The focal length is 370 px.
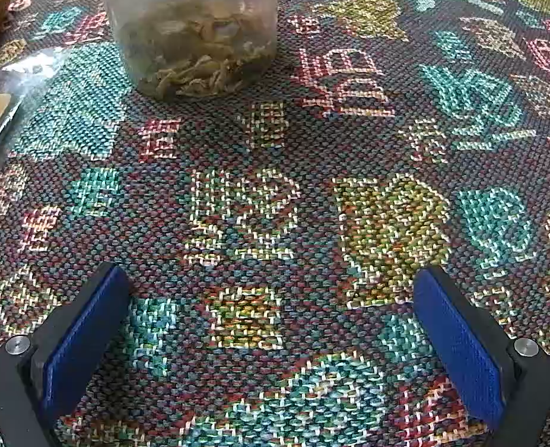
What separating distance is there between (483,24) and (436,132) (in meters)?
0.14

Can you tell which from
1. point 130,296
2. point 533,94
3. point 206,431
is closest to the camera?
point 206,431

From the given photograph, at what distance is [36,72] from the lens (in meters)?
0.18

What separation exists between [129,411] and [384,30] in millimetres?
229

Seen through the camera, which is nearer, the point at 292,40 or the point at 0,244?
the point at 0,244

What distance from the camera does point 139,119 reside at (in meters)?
0.16

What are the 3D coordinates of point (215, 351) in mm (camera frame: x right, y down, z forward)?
(-19, 41, 112)

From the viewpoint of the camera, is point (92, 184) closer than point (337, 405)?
No

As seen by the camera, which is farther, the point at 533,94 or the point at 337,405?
the point at 533,94

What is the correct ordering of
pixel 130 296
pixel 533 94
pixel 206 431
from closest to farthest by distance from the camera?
1. pixel 206 431
2. pixel 130 296
3. pixel 533 94

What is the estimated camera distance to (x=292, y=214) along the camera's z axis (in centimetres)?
13.5

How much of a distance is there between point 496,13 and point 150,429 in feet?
1.10

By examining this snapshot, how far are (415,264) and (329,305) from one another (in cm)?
3.5

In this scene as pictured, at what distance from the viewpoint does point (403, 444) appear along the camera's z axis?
0.314 feet

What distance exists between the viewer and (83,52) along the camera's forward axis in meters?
0.19

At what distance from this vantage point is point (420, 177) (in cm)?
14.2

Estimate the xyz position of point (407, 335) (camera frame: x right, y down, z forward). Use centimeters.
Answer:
(4.4, 3.8, 11.3)

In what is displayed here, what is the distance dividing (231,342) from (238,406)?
2.1 cm

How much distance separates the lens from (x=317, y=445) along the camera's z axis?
9.6 cm

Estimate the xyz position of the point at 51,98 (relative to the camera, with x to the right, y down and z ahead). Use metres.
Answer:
(-0.125, -0.065, 0.167)

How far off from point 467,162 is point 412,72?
6.2cm

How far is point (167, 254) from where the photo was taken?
0.13 m

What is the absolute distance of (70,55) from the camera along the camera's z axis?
7.29 inches
